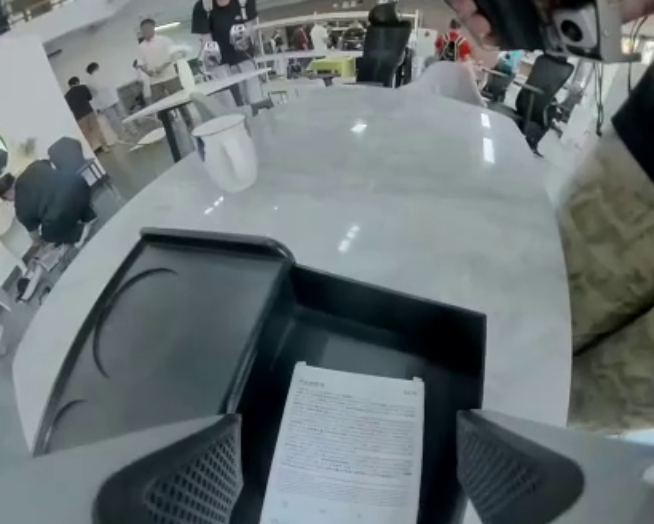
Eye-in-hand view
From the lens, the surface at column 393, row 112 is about 56.9 centimeters away.
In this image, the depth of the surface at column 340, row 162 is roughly 39.4 centimeters.
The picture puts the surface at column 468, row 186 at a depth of 32.9 centimeters.
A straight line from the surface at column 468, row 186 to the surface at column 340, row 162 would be 20.7 centimeters long.
